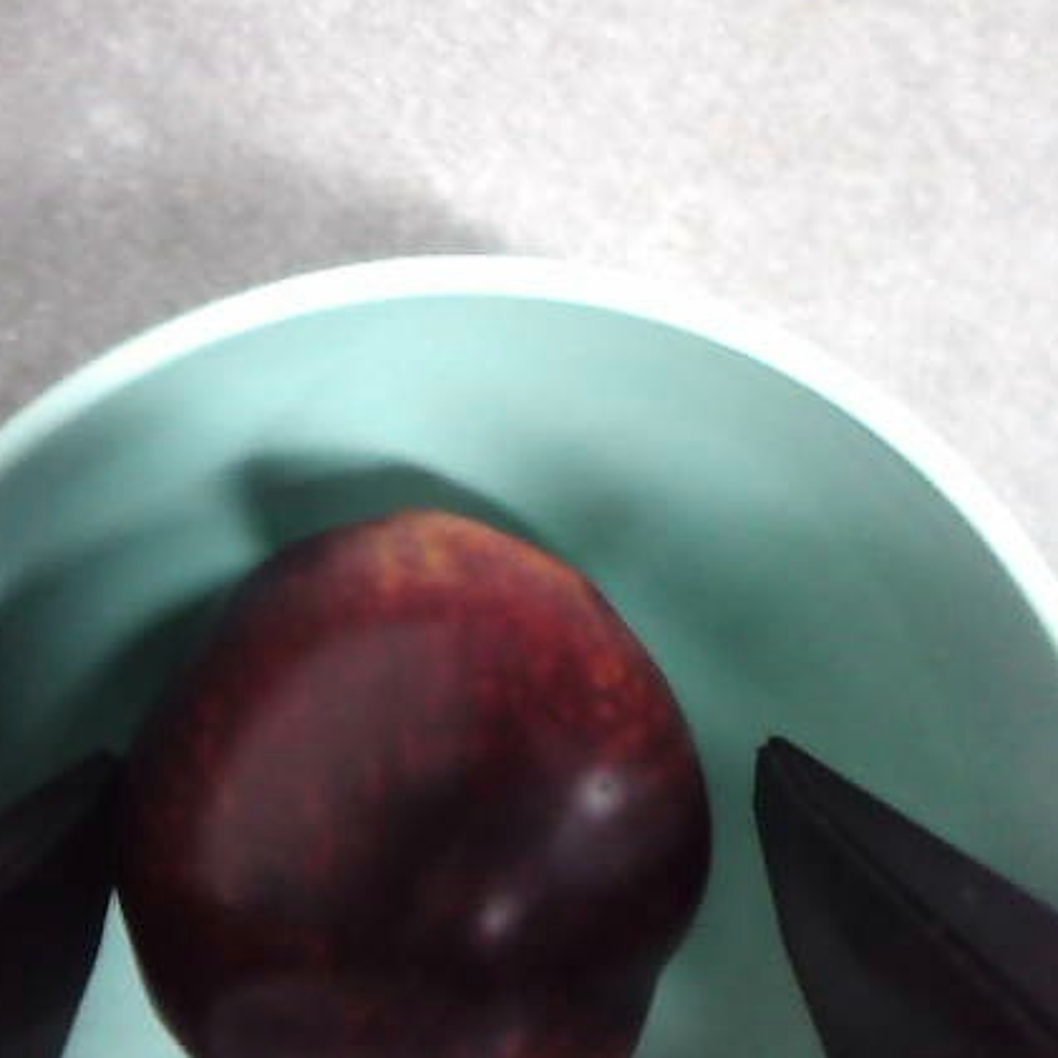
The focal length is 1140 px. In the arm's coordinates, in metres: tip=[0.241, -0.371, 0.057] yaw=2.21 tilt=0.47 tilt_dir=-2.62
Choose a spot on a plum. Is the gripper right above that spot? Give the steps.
Plum: at (414, 814)
Going straight down, the gripper lands at: (453, 777)
Offset right in the picture ≈ -0.005 m
Offset up in the picture ≈ 0.000 m
Picture right, in the arm's axes = (cos(yaw), sin(yaw)) = (cos(2.21), sin(2.21)) = (-0.597, 0.803)
Picture up, in the arm's axes = (-sin(yaw), cos(yaw)) = (-0.803, -0.597)
Move = offset right · picture right + offset up · picture up = -0.005 · (-0.597, 0.803) + 0.000 · (-0.803, -0.597) = (0.003, -0.004) m
Goal = tip + move = (0.241, -0.371) + (0.003, -0.004) = (0.244, -0.375) m
Distance to move = √(0.003² + (-0.004)²) = 0.005 m
Lined up (within 0.02 m)? 0.005 < 0.02, so yes
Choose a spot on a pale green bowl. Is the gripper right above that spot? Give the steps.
Pale green bowl: at (452, 280)
Going straight down, the gripper lands at: (453, 777)
Offset right in the picture ≈ -0.002 m
Offset up in the picture ≈ 0.046 m
Picture right, in the arm's axes = (cos(yaw), sin(yaw)) = (cos(2.21), sin(2.21)) = (-0.597, 0.803)
Picture up, in the arm's axes = (-sin(yaw), cos(yaw)) = (-0.803, -0.597)
Move = offset right · picture right + offset up · picture up = -0.002 · (-0.597, 0.803) + 0.046 · (-0.803, -0.597) = (-0.036, -0.029) m
Goal = tip + move = (0.241, -0.371) + (-0.036, -0.029) = (0.205, -0.400) m
Distance to move = √((-0.036)² + (-0.029)²) = 0.046 m
Lined up (within 0.02 m)? 0.046 ≥ 0.02, so no
